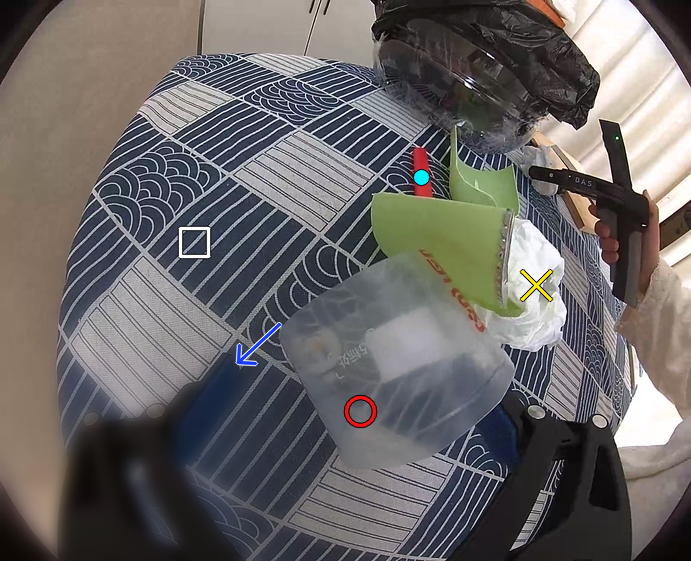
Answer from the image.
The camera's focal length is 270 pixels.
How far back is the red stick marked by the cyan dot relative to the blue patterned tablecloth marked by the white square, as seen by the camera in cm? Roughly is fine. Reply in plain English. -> Roughly 5 cm farther from the camera.
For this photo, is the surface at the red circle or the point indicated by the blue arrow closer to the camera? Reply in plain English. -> The surface at the red circle is closer.
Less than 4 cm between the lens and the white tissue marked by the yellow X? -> nope
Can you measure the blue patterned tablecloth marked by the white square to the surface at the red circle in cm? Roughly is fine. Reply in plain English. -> Around 12 cm, point to point.
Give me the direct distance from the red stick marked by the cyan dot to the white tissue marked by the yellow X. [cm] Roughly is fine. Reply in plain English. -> Approximately 12 cm.
